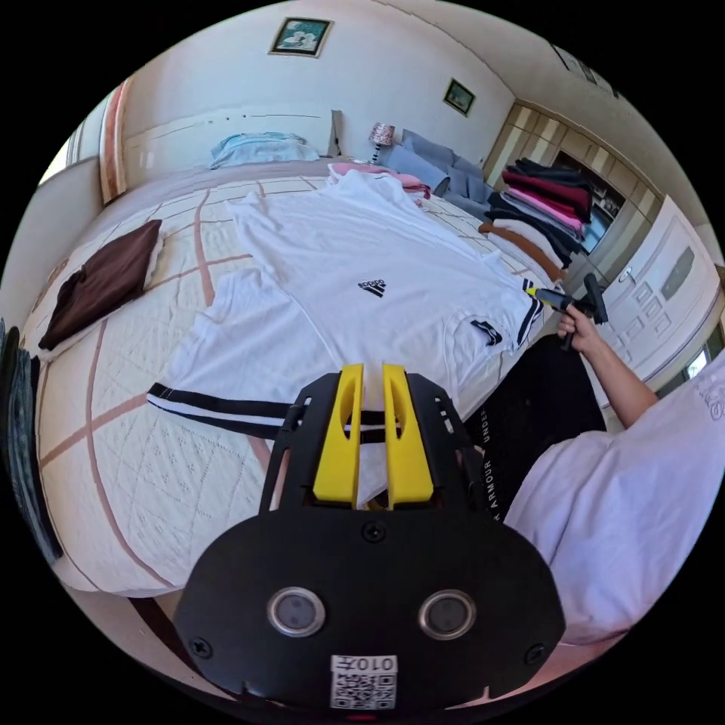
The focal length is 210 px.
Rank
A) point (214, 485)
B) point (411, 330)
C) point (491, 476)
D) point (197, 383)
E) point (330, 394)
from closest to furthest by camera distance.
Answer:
point (330, 394), point (214, 485), point (197, 383), point (411, 330), point (491, 476)

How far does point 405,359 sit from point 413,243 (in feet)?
1.162

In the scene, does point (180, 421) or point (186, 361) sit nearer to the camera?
point (180, 421)

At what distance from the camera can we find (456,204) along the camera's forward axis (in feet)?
6.412

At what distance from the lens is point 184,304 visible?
0.222m

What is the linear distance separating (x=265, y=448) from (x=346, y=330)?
157 millimetres

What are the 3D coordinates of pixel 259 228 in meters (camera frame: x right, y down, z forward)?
(-0.225, -0.302, 0.360)

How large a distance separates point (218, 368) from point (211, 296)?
131 mm

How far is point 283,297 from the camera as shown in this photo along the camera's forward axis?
254mm

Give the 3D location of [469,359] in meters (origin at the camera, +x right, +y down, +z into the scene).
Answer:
(0.160, -0.016, 0.303)

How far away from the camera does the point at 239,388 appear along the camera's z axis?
0.186 meters

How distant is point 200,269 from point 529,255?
1050mm

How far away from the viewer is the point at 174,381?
0.166 m

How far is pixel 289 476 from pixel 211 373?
177mm

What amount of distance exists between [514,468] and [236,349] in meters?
0.480

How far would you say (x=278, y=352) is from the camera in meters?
0.217

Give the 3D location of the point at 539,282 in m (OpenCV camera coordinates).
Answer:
(0.686, -0.345, 0.621)

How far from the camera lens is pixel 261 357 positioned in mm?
208

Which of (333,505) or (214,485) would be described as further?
(214,485)

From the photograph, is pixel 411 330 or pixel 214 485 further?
pixel 411 330

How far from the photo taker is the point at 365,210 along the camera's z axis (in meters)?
0.538

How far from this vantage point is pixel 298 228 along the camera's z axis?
387 millimetres

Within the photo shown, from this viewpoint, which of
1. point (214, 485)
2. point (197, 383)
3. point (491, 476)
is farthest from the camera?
point (491, 476)
